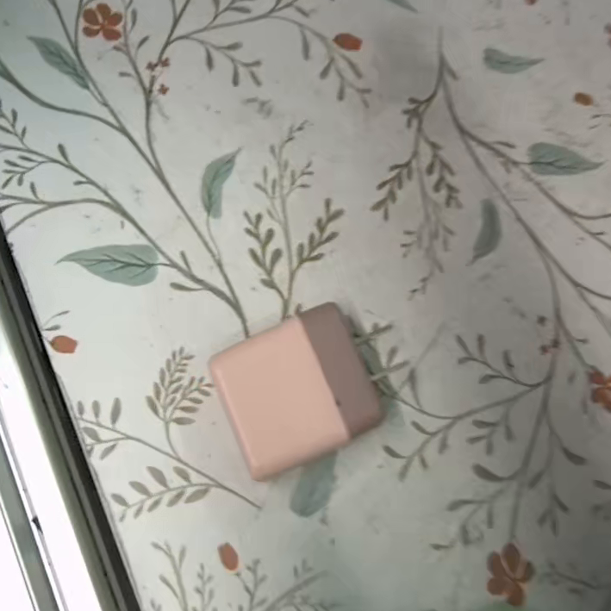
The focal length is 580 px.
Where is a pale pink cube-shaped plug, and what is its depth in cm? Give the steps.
Position in the image: (296, 389)
Opposite edges: (230, 420), (362, 362)
Size in the image = √((362 − 230)² + (420 − 362)²) = 144 px
Actual size ≈ 4.4 cm
Distance from the camera = focal length × actual size / size in the image = 580 × 4.4 / 144 = 17.7 cm
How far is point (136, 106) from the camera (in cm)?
22.4
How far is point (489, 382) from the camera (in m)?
0.216
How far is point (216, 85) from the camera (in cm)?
23.0
